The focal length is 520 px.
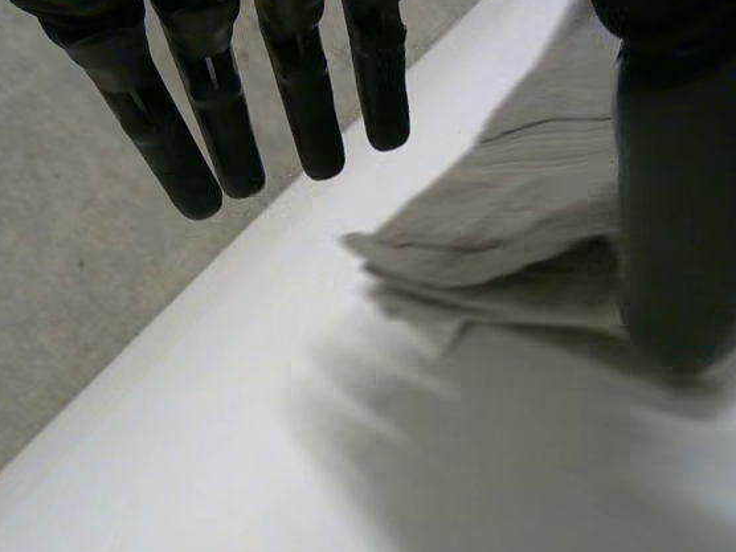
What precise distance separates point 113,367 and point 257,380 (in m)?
0.330

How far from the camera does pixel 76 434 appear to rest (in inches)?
18.89

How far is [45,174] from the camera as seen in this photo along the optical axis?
553mm

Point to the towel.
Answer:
(508, 223)

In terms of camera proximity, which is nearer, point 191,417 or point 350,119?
point 191,417

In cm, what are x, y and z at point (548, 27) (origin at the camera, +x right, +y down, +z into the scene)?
(17.9, -24.6, 51.2)

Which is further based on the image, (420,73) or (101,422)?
(420,73)

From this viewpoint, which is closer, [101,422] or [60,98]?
[101,422]

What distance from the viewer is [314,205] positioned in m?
0.534

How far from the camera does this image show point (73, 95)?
557 millimetres

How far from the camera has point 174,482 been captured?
29.8cm

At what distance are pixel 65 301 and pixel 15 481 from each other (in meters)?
0.186

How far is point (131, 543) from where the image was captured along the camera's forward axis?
28.0cm

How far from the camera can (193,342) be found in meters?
0.458

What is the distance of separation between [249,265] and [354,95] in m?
0.316

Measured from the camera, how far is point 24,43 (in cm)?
53.1

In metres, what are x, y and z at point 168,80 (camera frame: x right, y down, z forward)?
(-0.227, -0.223, 0.597)

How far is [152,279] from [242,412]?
36.5cm
